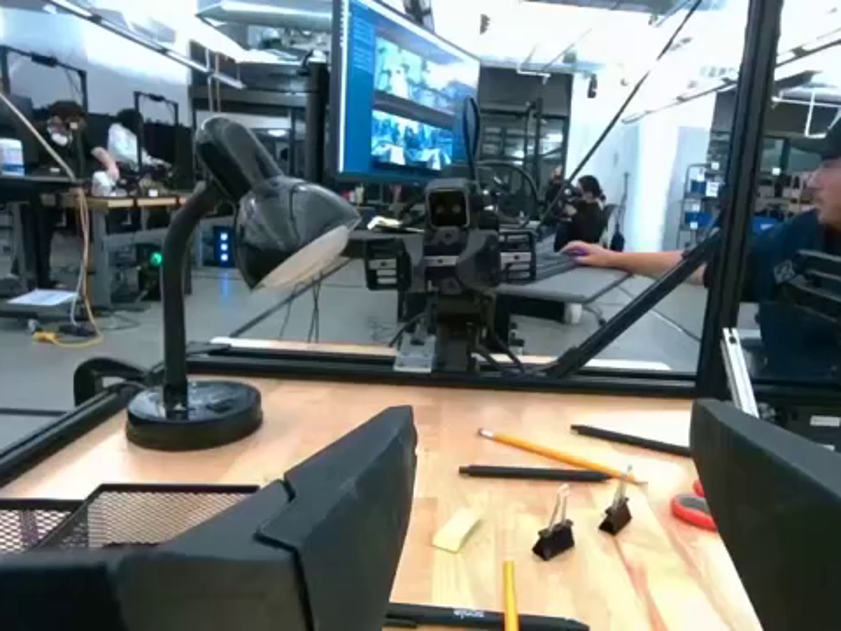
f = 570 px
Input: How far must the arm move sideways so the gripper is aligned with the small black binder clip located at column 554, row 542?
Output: That's 3.1 cm right.
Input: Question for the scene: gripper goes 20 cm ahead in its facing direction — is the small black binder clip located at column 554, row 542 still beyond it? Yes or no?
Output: Yes.
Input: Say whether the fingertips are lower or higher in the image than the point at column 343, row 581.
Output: In the image, the fingertips appear higher than the point at column 343, row 581.
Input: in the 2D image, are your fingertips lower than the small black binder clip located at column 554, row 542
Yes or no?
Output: No.
